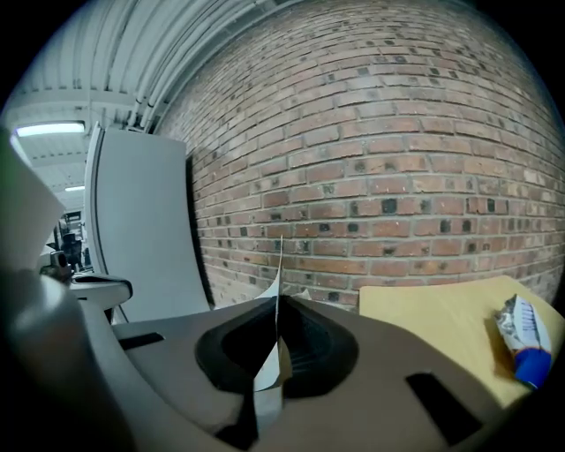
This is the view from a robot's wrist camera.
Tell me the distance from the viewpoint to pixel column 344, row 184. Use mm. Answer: 354 millimeters
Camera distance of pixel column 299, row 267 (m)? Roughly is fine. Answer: 0.47 meters
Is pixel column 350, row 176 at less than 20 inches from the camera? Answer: Yep
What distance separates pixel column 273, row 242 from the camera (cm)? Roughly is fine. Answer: 51 centimeters
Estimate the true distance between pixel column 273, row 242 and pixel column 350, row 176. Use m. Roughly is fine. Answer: 0.35 meters
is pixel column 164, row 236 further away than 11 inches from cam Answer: Yep
